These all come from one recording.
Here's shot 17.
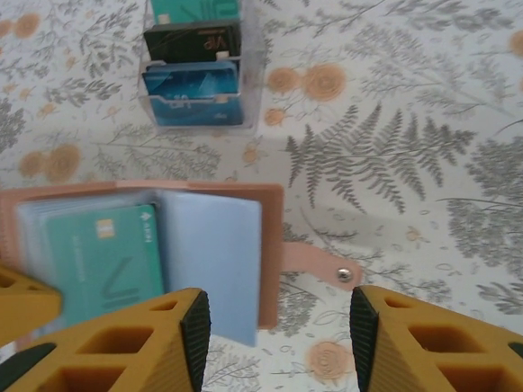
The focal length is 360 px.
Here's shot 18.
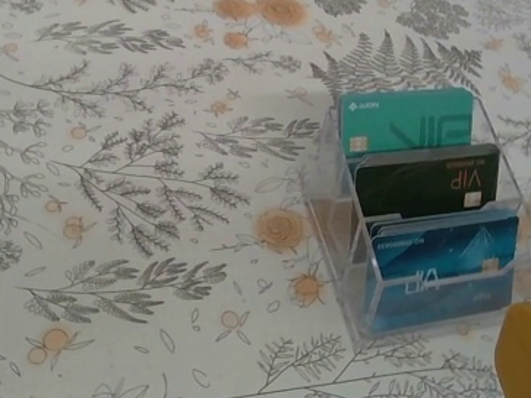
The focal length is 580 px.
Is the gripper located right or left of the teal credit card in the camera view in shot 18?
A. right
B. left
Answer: B
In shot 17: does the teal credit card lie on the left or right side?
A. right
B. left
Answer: B
